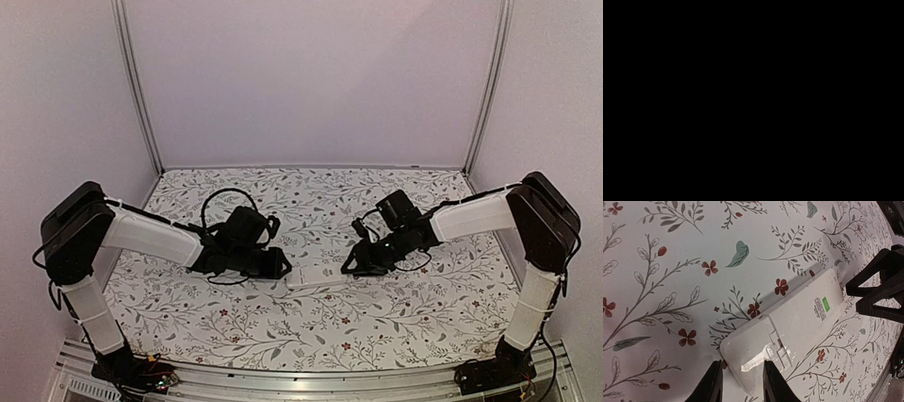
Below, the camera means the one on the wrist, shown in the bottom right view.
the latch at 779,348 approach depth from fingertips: 0.030 m
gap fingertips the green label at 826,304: 0.110 m
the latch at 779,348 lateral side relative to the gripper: right
